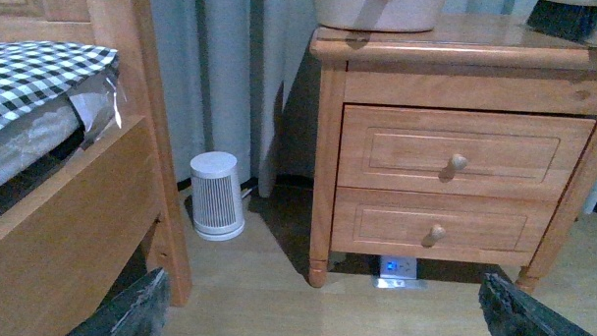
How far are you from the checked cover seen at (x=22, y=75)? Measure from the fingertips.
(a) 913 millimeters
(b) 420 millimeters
b

